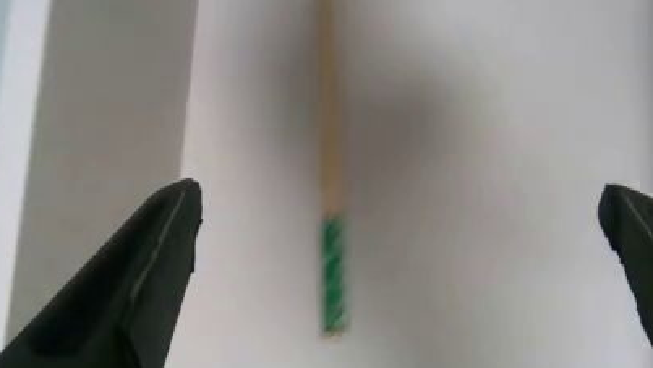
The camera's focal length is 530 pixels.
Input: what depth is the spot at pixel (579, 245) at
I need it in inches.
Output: 12.0
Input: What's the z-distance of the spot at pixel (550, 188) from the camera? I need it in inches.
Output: 12.2
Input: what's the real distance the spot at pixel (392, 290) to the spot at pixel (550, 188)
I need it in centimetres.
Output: 11.5
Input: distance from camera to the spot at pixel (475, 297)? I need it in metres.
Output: 0.316
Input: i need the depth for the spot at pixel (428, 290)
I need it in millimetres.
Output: 323
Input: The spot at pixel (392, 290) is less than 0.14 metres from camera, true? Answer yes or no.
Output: no
